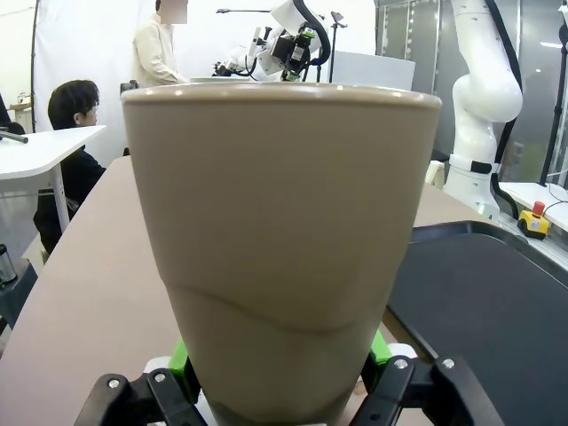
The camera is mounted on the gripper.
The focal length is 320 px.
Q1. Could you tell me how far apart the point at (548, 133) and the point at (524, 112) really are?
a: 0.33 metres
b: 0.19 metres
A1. a

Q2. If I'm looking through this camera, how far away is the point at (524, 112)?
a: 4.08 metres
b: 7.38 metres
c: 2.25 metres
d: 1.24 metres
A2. c

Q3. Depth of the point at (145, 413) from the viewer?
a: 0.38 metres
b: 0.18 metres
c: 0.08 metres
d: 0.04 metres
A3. c

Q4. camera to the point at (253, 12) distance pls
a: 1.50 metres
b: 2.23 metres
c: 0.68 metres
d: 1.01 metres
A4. b

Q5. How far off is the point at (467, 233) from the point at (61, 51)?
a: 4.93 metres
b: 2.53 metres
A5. b

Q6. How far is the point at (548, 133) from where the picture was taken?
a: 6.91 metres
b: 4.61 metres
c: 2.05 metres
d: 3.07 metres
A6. c

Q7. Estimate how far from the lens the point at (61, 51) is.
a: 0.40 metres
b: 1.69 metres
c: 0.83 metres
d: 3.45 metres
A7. b

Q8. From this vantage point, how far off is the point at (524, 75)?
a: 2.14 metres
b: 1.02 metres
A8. a

